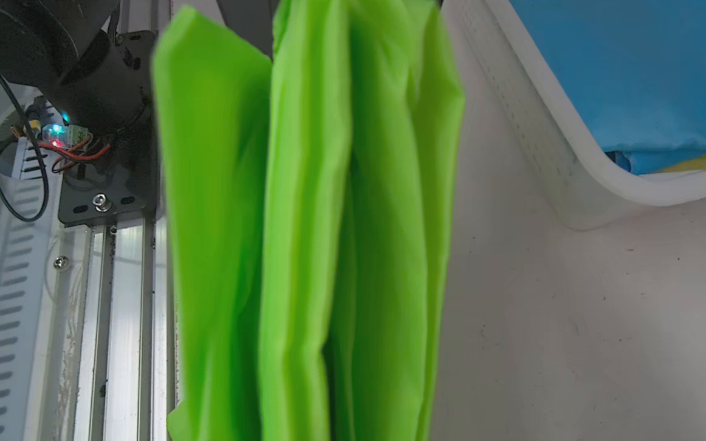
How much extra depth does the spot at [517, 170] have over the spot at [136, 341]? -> approx. 2.9 in
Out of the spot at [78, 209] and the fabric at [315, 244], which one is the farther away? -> the spot at [78, 209]
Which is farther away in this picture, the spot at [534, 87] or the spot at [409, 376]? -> the spot at [534, 87]
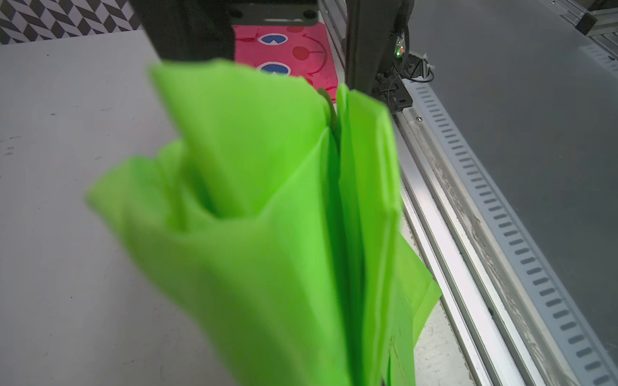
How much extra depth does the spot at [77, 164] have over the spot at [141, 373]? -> approx. 4.7 in
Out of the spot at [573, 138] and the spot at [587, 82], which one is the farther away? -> the spot at [587, 82]
